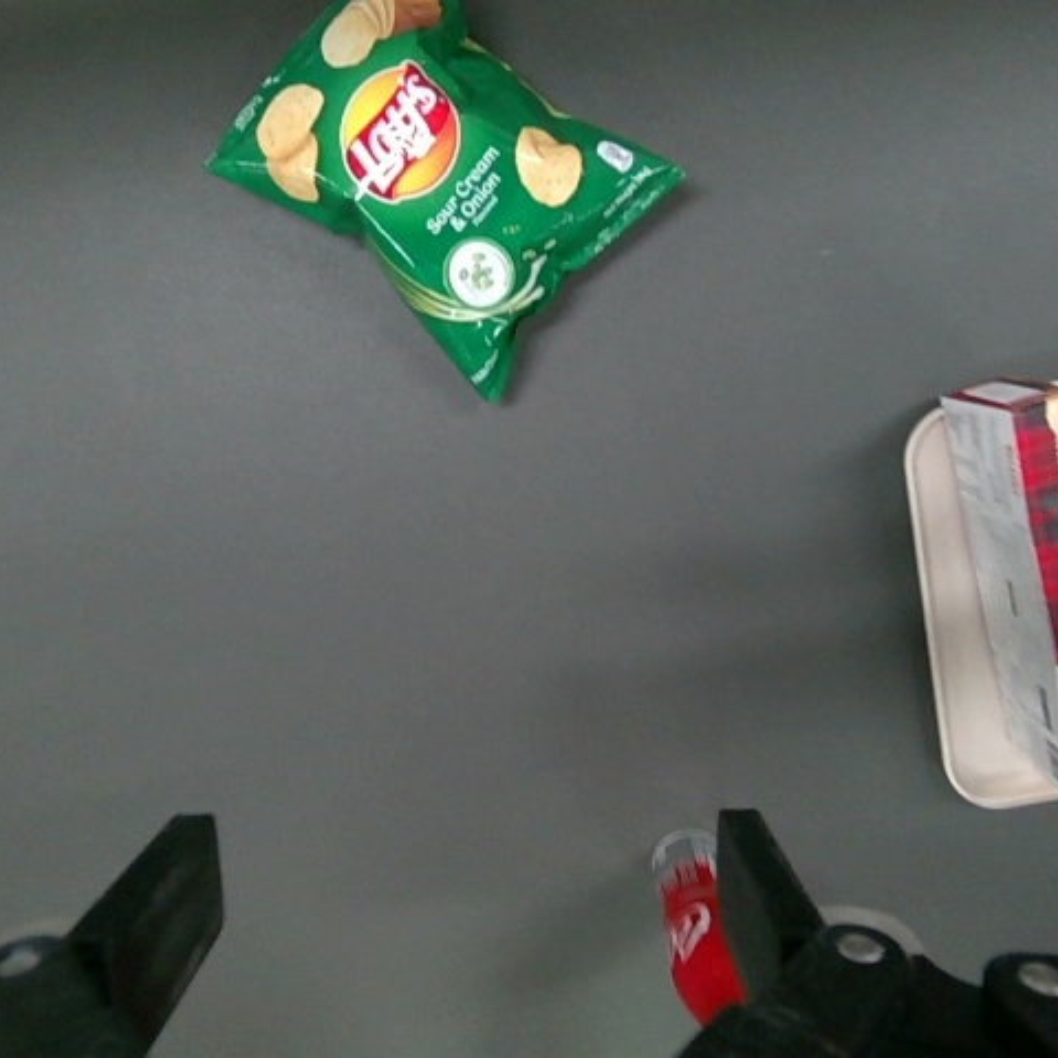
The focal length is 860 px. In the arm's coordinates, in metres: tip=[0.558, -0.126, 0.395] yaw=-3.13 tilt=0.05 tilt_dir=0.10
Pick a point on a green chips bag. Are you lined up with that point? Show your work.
Green chips bag: pixel (389, 131)
Going straight down, the gripper lands at: (533, 519)
Error right in the image ≈ -0.069 m
Error up in the image ≈ 0.211 m
Image right, in the arm's axes = (cos(yaw), sin(yaw)) = (cos(-3.13), sin(-3.13)) = (-1.000, -0.012)
Image up, in the arm's axes = (-sin(yaw), cos(yaw)) = (0.012, -1.000)
Move = error right × image right + error up × image up = -0.069 × (-1.000, -0.012) + 0.211 × (0.012, -1.000) = (0.072, -0.210) m
New position = tip + move = (0.558, -0.126) + (0.072, -0.210) = (0.630, -0.336) m
Length of the move = √(0.072² + (-0.210)²) = 0.222 m
Lined up (within 0.02 m)? 0.222 ≥ 0.02, so no
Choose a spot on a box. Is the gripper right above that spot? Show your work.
Box: pixel (1019, 435)
Going straight down, the gripper lands at: (533, 519)
Error right in the image ≈ 0.254 m
Error up in the image ≈ 0.056 m
Image right, in the arm's axes = (cos(yaw), sin(yaw)) = (cos(-3.13), sin(-3.13)) = (-1.000, -0.012)
Image up, in the arm's axes = (-sin(yaw), cos(yaw)) = (0.012, -1.000)
Move = error right × image right + error up × image up = 0.254 × (-1.000, -0.012) + 0.056 × (0.012, -1.000) = (-0.253, -0.059) m
New position = tip + move = (0.558, -0.126) + (-0.253, -0.059) = (0.305, -0.185) m
Length of the move = √((-0.253)² + (-0.059)²) = 0.260 m
Lined up (within 0.02 m)? 0.260 ≥ 0.02, so no
